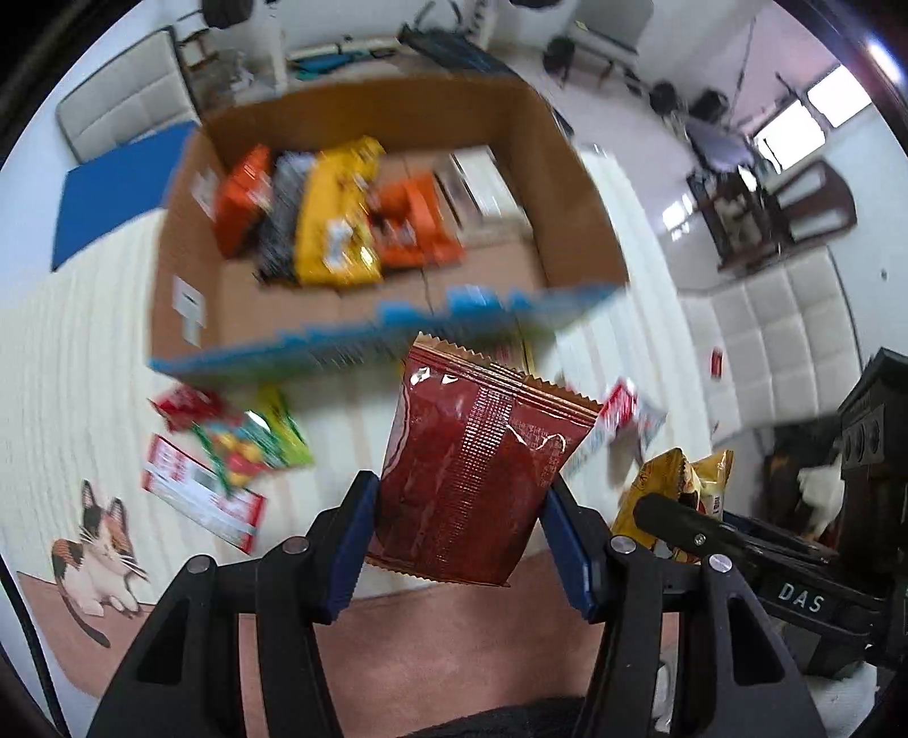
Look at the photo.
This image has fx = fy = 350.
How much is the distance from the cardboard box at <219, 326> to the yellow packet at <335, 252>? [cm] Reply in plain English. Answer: I get 13.1 cm.
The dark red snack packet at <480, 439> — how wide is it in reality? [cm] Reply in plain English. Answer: Best guess: 5.5 cm.
